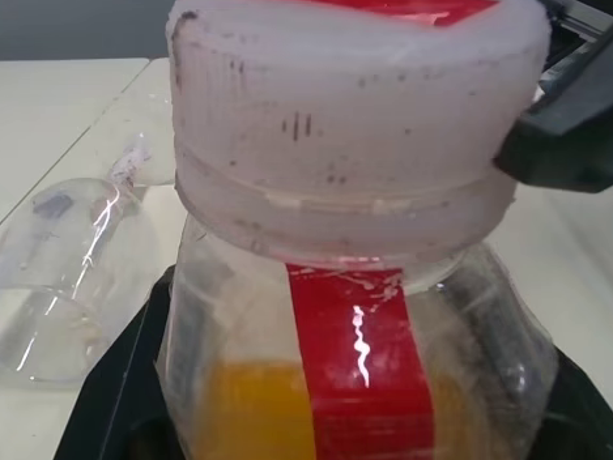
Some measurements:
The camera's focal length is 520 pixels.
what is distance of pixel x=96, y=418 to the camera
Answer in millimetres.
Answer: Approx. 59 millimetres
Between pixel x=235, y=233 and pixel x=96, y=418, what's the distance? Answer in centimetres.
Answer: Approx. 2.7 centimetres
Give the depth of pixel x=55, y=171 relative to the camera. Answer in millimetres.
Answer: Approx. 377 millimetres
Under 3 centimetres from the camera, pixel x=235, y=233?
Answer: No
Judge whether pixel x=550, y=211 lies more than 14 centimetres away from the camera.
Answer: Yes
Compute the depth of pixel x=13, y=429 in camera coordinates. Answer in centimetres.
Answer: Approx. 20.6 centimetres
